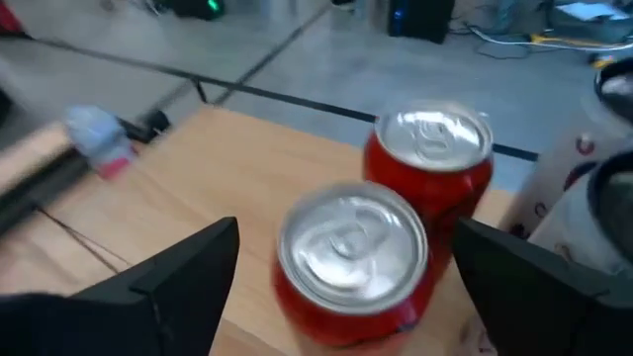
(1) Need depth of the red aluminium cola can at (351, 265) from the camera. Roughly is fine. Say it as you would aloud. (Use 'skip' if it's out of view.)
Solution: Eleven centimetres
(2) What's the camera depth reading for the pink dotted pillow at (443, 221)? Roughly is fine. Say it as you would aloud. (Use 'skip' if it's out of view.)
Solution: skip
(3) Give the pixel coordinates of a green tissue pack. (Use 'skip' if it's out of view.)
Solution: skip
(4) Between point (413, 29) and point (406, 288), what's the distance? Roughly is fine. Say it as you would aloud.
Solution: Two hundred seventy-one centimetres
